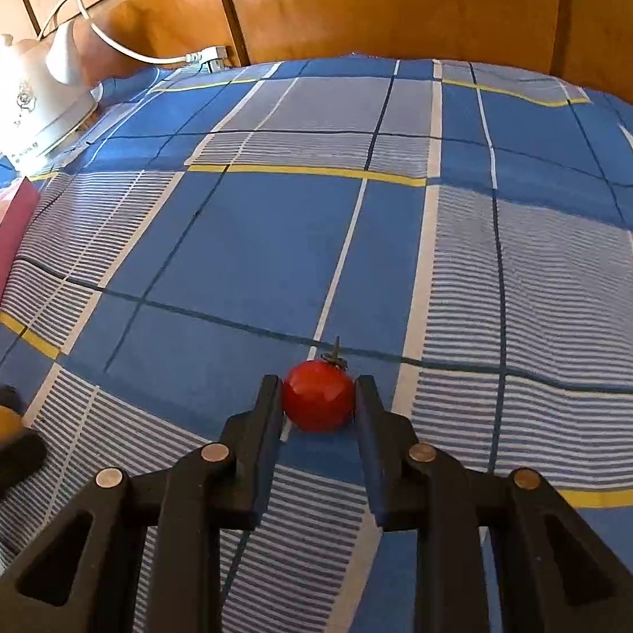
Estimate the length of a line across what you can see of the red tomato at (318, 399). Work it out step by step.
Physical span ≈ 2.5 cm
Endpoints: (318, 359), (318, 431)
Apparent span = 431 - 359 = 72 px
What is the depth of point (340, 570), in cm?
9.0
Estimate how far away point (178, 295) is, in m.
0.168
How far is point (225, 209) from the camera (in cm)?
20.0
